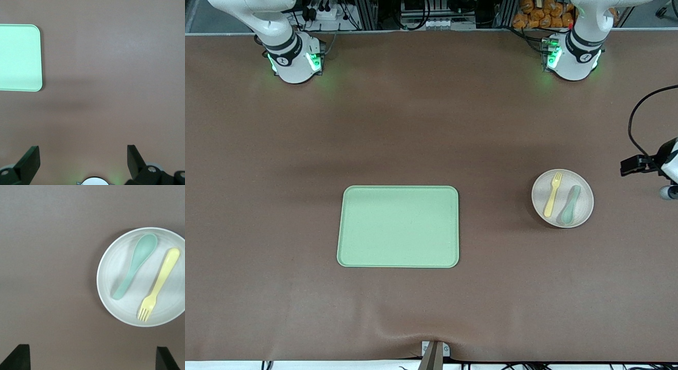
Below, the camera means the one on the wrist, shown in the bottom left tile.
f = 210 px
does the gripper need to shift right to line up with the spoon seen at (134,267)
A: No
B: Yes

B

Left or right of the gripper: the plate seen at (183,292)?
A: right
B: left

A

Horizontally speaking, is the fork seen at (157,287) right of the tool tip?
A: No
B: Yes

B

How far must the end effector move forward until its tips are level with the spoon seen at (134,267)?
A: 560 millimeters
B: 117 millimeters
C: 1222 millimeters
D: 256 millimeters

D

